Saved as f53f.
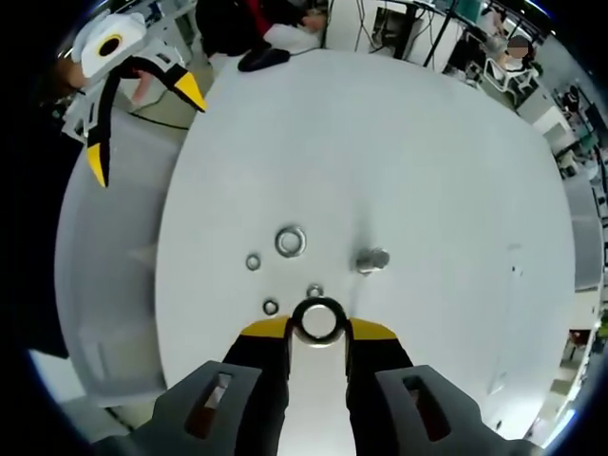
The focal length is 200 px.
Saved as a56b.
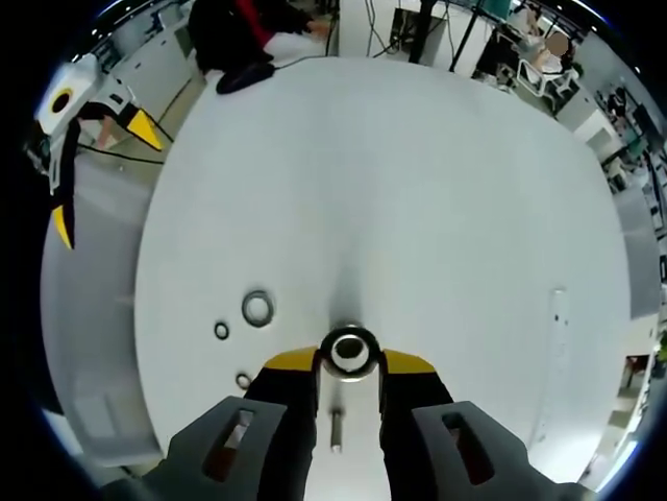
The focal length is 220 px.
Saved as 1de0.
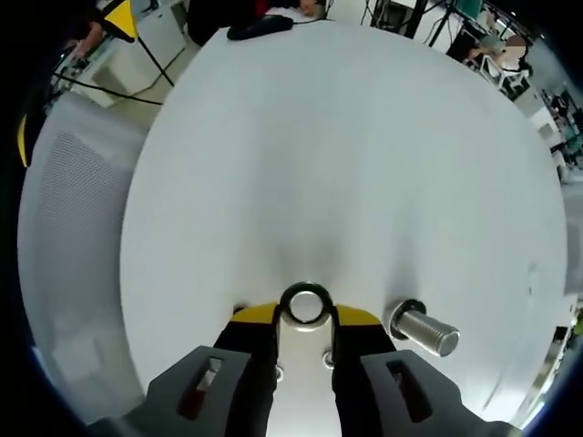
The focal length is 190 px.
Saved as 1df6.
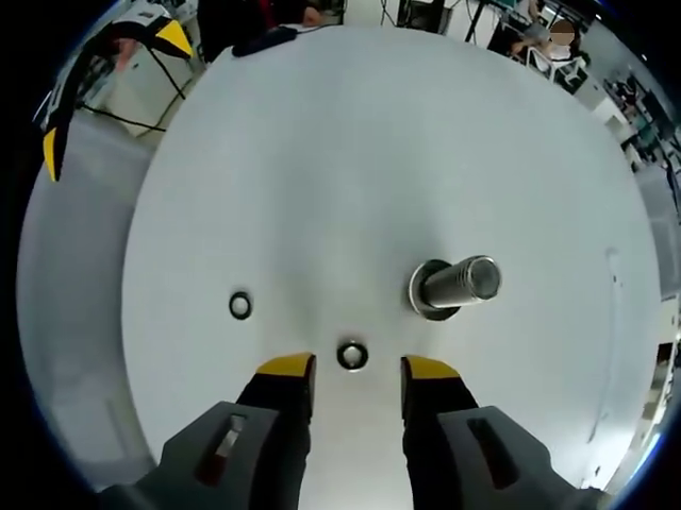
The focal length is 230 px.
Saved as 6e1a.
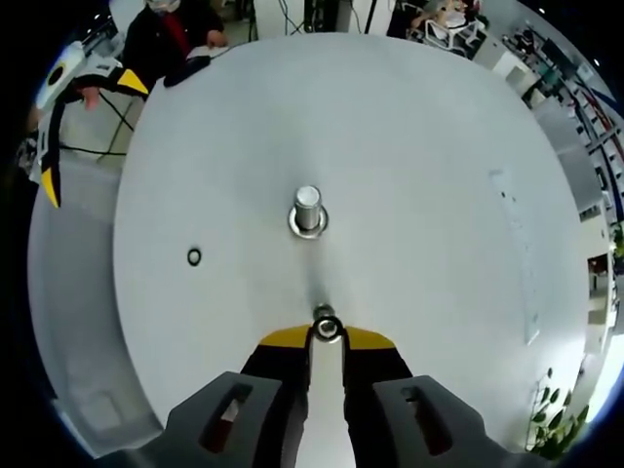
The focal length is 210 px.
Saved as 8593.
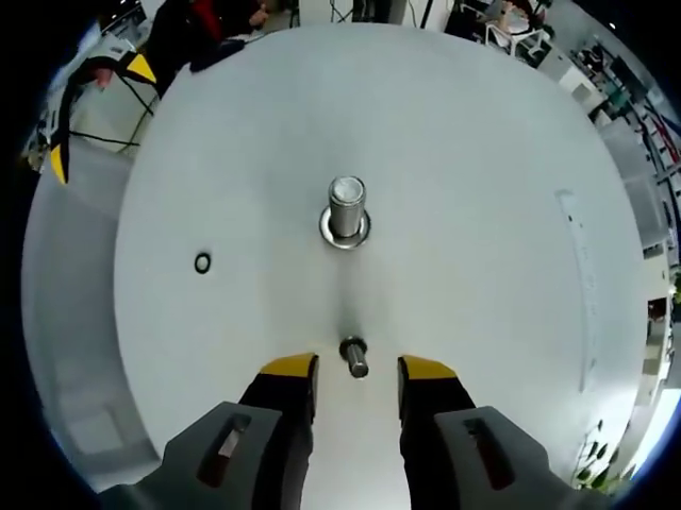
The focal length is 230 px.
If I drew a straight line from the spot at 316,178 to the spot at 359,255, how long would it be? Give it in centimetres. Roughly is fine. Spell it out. eight centimetres
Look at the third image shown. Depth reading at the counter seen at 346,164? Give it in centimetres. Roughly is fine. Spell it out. fifteen centimetres
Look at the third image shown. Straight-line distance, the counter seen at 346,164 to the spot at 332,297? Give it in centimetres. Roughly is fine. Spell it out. eleven centimetres
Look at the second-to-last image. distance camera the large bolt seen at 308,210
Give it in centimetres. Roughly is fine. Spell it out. fourteen centimetres
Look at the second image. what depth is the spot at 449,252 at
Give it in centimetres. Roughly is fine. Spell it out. twenty-one centimetres
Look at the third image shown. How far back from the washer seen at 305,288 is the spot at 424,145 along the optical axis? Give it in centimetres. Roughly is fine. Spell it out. three centimetres
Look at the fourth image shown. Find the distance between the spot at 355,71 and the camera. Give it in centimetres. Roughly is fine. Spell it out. nineteen centimetres
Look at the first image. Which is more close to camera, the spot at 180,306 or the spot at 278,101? the spot at 180,306
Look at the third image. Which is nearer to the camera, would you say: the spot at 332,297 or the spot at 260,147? the spot at 332,297
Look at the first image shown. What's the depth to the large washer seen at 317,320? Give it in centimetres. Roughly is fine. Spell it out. twenty-one centimetres
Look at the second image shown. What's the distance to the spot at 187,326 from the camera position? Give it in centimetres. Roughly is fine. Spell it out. nineteen centimetres
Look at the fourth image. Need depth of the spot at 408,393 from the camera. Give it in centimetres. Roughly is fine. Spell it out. seven centimetres
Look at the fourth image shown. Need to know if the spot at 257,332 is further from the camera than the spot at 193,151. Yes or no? no
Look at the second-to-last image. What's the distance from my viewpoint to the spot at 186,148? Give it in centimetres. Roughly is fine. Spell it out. twenty-two centimetres
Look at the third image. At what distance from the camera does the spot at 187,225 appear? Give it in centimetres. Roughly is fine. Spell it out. fifteen centimetres
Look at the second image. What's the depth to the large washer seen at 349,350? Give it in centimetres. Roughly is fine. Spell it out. twelve centimetres
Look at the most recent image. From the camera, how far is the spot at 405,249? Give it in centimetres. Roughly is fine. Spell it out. seventeen centimetres
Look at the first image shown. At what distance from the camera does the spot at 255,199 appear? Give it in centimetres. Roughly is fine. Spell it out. twenty-four centimetres
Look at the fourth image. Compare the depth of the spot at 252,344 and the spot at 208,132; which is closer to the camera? the spot at 252,344
